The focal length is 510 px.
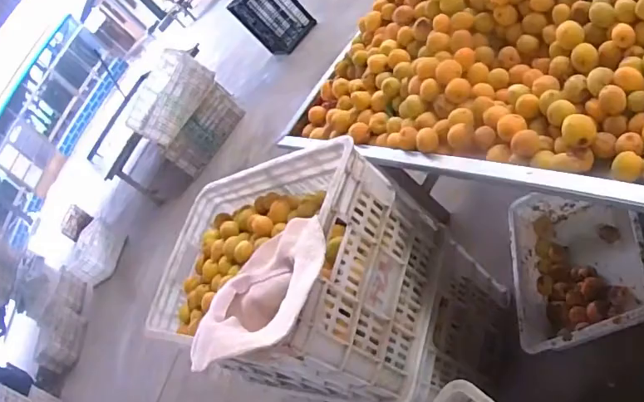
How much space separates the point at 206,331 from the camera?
0.668 m

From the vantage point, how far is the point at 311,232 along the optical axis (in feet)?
2.356

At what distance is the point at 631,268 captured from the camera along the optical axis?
839 mm

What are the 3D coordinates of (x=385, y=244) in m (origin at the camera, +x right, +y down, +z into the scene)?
(0.102, 0.069, 0.817)

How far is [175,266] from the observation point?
1.079 meters

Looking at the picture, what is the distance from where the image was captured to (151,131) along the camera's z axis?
109.94 inches

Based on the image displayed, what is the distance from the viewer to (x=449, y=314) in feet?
2.901

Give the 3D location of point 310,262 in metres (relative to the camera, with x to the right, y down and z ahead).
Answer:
(-0.017, 0.080, 0.678)

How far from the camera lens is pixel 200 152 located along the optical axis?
293.7cm

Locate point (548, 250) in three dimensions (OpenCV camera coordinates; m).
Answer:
(0.478, 0.106, 1.004)

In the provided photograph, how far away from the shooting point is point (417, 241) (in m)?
0.870

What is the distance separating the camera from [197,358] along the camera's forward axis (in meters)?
0.632
